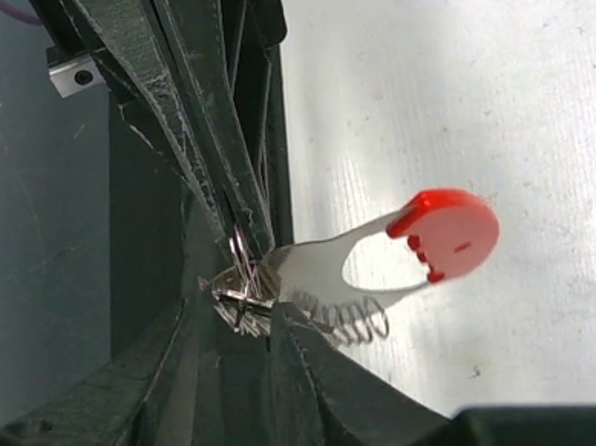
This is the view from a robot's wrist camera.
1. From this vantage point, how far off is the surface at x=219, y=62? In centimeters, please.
14.1
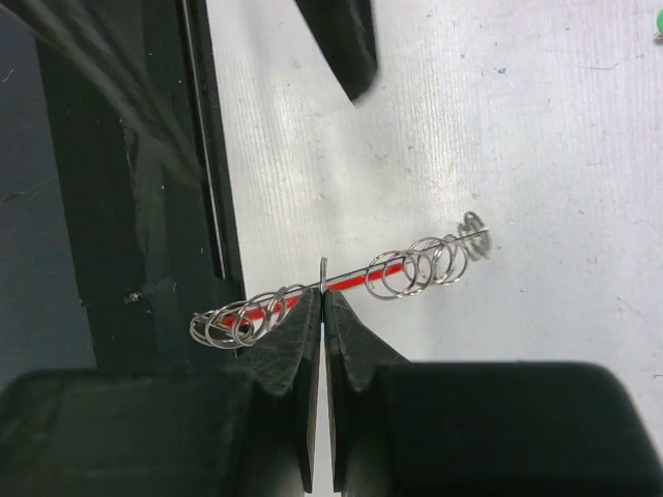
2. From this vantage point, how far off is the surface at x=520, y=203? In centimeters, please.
30.6
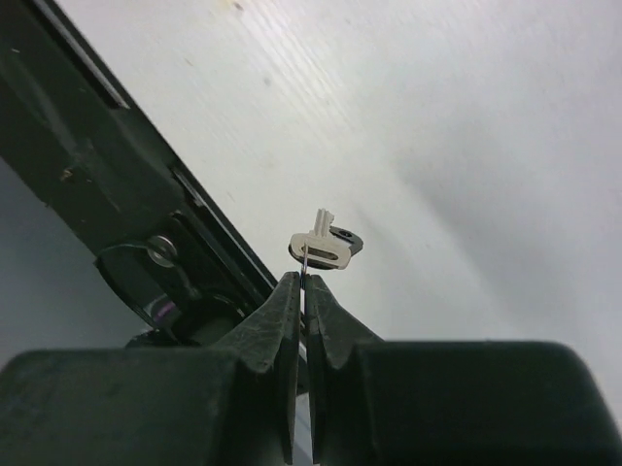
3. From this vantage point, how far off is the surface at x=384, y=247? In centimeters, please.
26.9
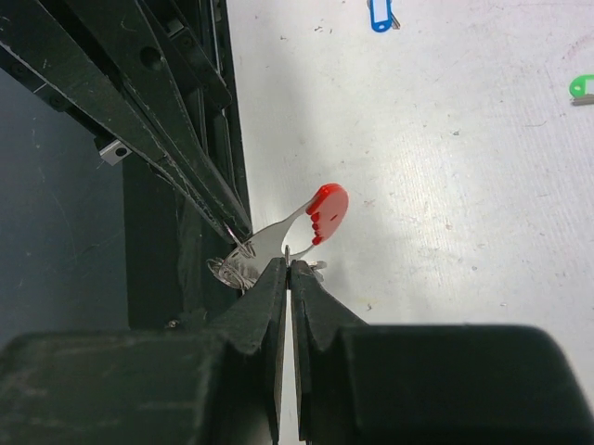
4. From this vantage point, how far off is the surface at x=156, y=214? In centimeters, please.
42.5
